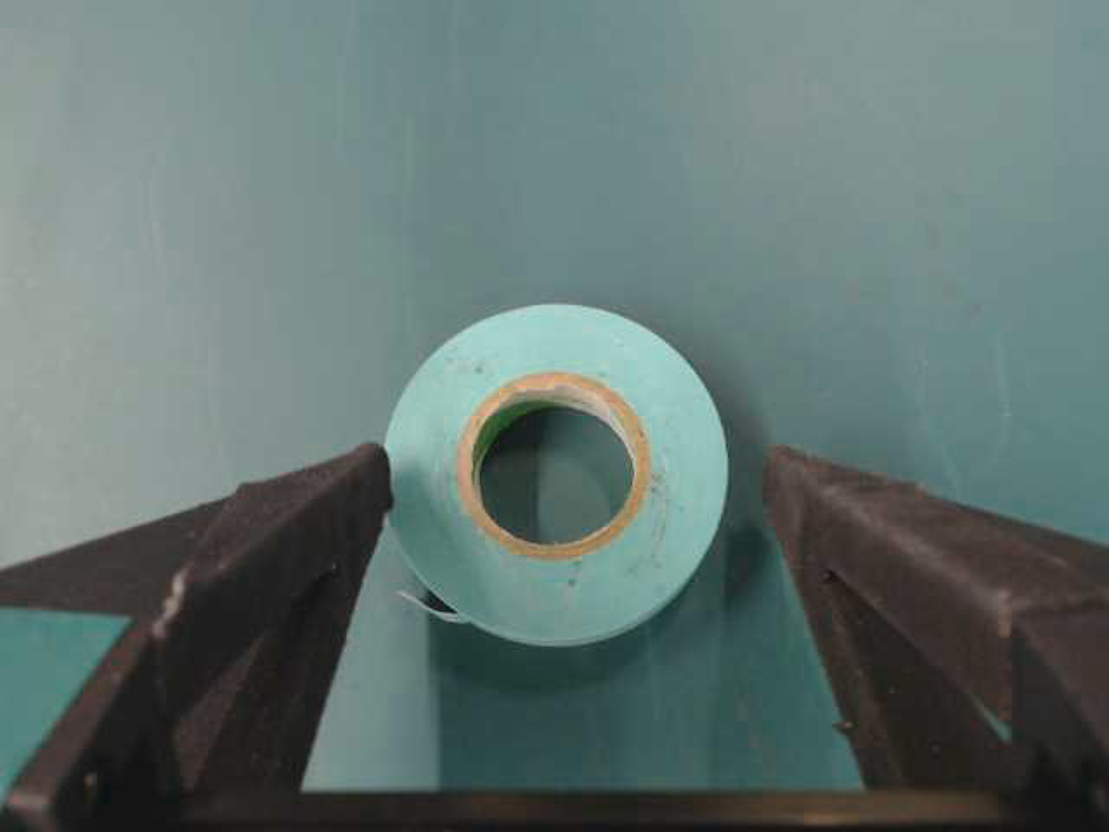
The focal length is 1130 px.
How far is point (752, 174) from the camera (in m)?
0.197
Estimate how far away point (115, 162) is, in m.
0.205
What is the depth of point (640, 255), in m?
0.194
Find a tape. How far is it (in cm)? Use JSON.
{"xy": [583, 590], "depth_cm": 16.7}
